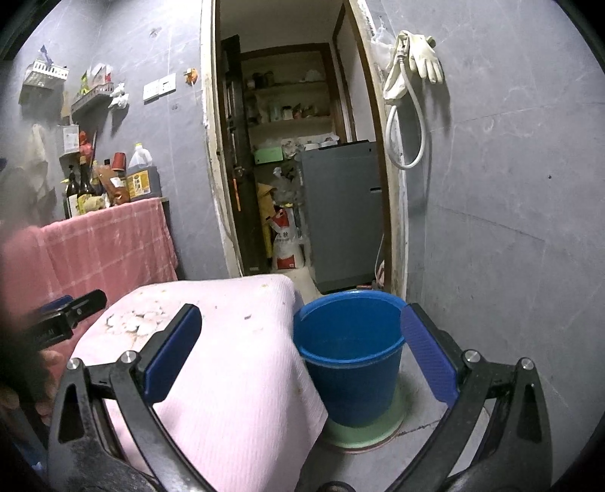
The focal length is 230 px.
Looking through the camera, pixel <301, 319> is about 52.8 centimetres away.
The Euclidean distance from pixel <304, 342> to pixel <296, 435> measures 30.5 centimetres.
The range from the camera to pixel <347, 365> is 34.2 centimetres.
The distance from the camera to pixel <134, 244> is 60.0 centimetres.
Measured in 3D, the distance from pixel <169, 237> to pixel <301, 319> is 63.5 centimetres.
